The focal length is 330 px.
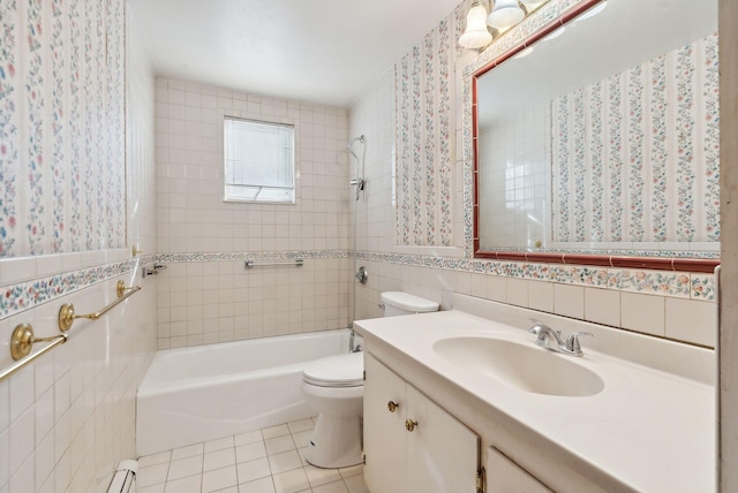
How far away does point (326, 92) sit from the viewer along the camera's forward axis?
8.67ft

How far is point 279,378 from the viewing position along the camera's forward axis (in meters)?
2.03

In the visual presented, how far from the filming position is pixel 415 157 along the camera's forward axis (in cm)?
200

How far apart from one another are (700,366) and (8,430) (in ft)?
5.06

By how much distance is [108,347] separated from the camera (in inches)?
51.4

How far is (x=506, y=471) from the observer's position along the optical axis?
2.19 ft

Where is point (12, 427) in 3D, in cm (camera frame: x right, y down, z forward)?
(-74, 37, 68)

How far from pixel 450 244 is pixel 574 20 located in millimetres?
1009

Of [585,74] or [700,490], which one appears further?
[585,74]

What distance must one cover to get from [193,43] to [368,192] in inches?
57.7

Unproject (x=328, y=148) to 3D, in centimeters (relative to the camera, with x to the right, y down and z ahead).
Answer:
(-36, -87, 291)

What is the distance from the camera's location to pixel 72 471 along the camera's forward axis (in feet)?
3.14

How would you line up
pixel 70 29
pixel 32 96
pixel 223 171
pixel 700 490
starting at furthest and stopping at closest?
pixel 223 171 → pixel 70 29 → pixel 32 96 → pixel 700 490

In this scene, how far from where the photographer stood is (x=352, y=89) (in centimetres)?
258

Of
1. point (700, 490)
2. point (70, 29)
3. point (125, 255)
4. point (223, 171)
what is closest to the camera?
point (700, 490)

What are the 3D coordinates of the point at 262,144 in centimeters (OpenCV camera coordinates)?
(-90, -86, 278)

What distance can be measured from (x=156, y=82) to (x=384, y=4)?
178 centimetres

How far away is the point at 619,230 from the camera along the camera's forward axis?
99 cm

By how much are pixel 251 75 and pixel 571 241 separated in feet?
7.56

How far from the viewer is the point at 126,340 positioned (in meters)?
1.57

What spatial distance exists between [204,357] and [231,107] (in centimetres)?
194

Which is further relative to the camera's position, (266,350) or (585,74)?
(266,350)

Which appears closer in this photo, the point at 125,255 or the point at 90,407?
the point at 90,407
